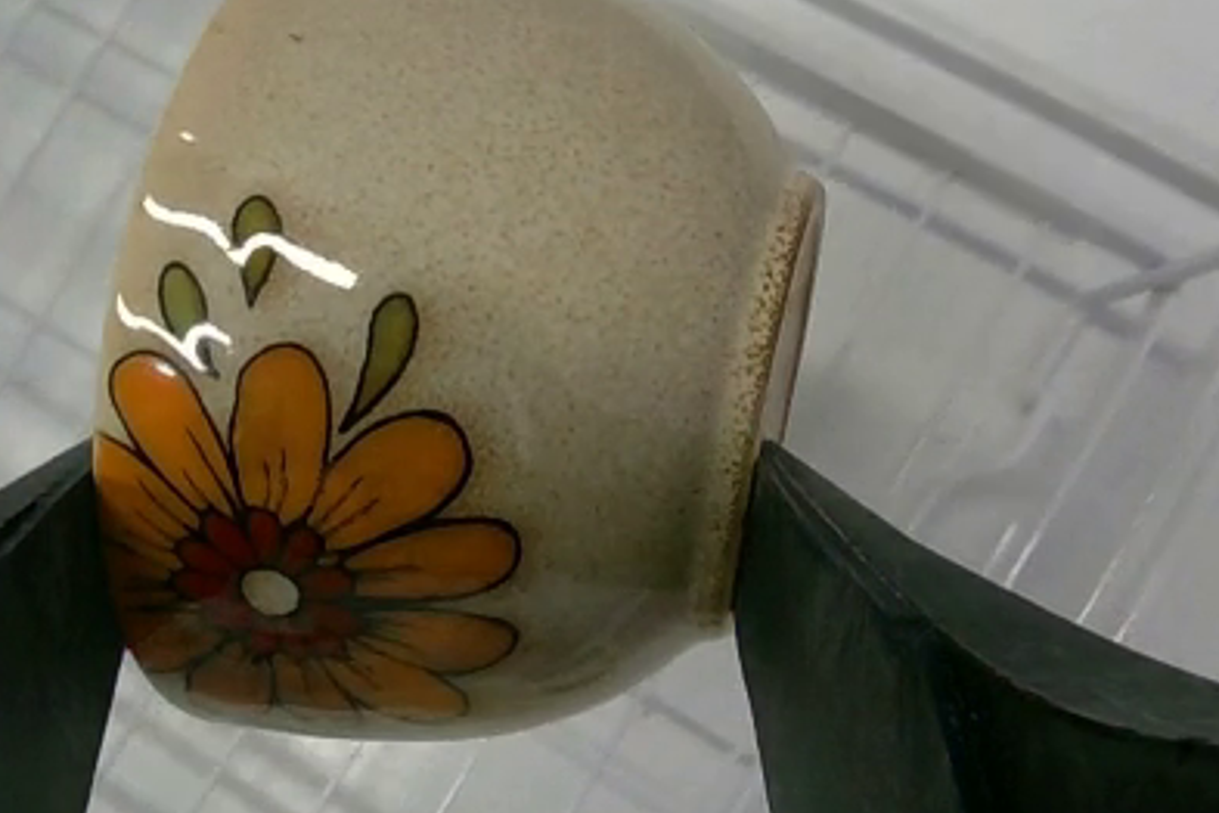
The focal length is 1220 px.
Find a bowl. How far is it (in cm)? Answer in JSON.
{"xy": [479, 352], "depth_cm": 11.9}
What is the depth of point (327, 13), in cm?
12.8
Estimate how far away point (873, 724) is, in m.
0.09
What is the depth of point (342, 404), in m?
0.12
